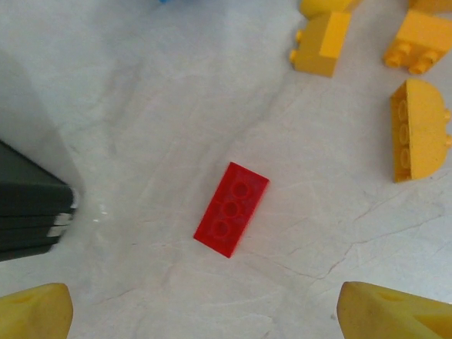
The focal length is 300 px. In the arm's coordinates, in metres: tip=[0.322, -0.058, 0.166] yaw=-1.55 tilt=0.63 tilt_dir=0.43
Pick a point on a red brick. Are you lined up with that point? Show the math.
Red brick: pixel (231, 209)
Spot straight below the gripper: (255, 252)
Offset right in the picture: about -0.014 m
Offset up in the picture: about 0.033 m
Picture right, in the arm's axes = (cos(yaw), sin(yaw)) = (cos(-1.55), sin(-1.55)) = (0.021, -1.000)
Picture up, in the arm's axes = (-sin(yaw), cos(yaw)) = (1.000, 0.021)
Move = offset right * picture right + offset up * picture up = -0.014 * (0.021, -1.000) + 0.033 * (1.000, 0.021) = (0.033, 0.015) m
Target = tip + move = (0.322, -0.058) + (0.033, 0.015) = (0.355, -0.043) m
Distance to move = sqrt(0.033^2 + 0.015^2) = 0.036 m
Lined up (within 0.02 m)? 0.036 >= 0.02, so no
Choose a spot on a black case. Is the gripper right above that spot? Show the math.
Black case: pixel (5, 204)
Spot straight below the gripper: (255, 252)
Offset right in the picture: about -0.154 m
Offset up in the picture: about 0.036 m
Picture right, in the arm's axes = (cos(yaw), sin(yaw)) = (cos(-1.55), sin(-1.55)) = (0.021, -1.000)
Picture up, in the arm's axes = (-sin(yaw), cos(yaw)) = (1.000, 0.021)
Move = offset right * picture right + offset up * picture up = -0.154 * (0.021, -1.000) + 0.036 * (1.000, 0.021) = (0.033, 0.155) m
Target = tip + move = (0.322, -0.058) + (0.033, 0.155) = (0.355, 0.097) m
Distance to move = sqrt(0.033^2 + 0.155^2) = 0.158 m
Lined up (within 0.02 m)? 0.158 >= 0.02, so no
